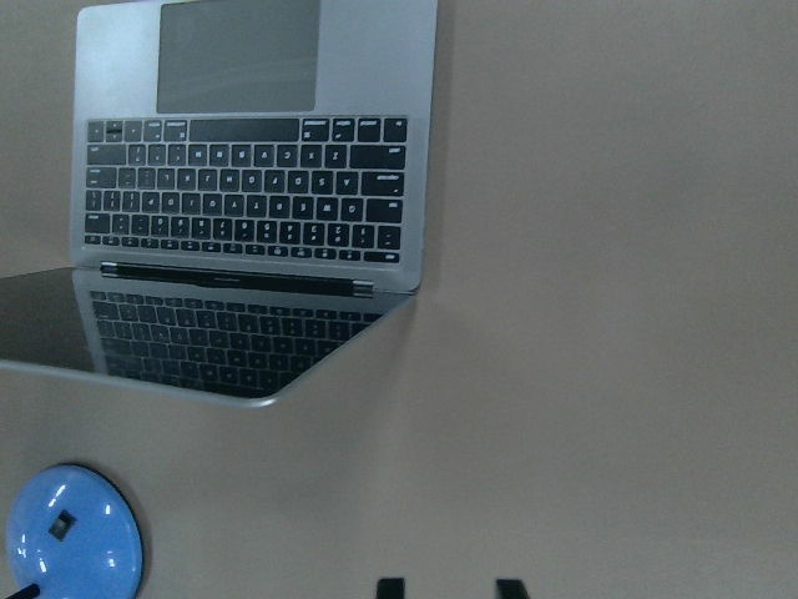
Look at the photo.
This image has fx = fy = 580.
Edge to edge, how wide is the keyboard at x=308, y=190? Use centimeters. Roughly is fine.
10
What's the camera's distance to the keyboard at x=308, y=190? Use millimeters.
417
